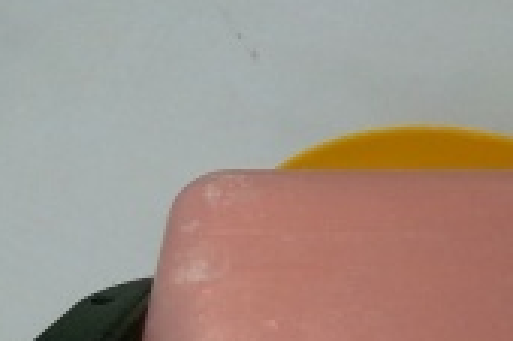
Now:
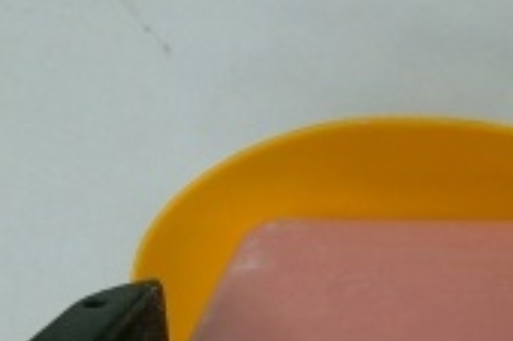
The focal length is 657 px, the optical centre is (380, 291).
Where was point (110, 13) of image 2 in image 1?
[208, 18]
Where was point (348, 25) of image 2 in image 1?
[413, 58]
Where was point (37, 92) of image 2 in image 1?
[135, 74]
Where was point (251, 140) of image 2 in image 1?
[320, 139]
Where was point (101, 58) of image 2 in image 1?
[195, 54]
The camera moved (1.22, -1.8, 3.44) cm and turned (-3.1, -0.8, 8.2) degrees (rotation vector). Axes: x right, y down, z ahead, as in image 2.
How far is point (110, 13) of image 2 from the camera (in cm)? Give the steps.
Match in image 1: (208, 18)
Lens distortion: small
Corrected for the turn = (208, 18) rotated by (3.1, 0.8, -8.2) degrees = (173, 4)
Parallax in x = 173 − 110 = 63 px
Pixels from centre = 173 − 380 = -207 px
Depth = (focal length × move right − pixels from centre × move ahead) ÷ parallax = (657 × 1.22 − (-207) × 3.44) ÷ 63 = (801.54 − (-712.08)) ÷ 63 = 1513.62 ÷ 63 = 24.0 cm
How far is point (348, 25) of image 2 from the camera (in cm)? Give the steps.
Match in image 1: (413, 58)
Lens distortion: small
Corrected for the turn = (413, 58) rotated by (3.1, 0.8, -8.2) degrees = (386, 14)
Parallax in x = 386 − 348 = 38 px
Pixels from centre = 386 − 380 = 6 px
Depth = (focal length × move right − pixels from centre × move ahead) ÷ parallax = (657 × 1.22 − 6 × 3.44) ÷ 38 = (801.54 − 20.64) ÷ 38 = 780.9 ÷ 38 = 20.6 cm
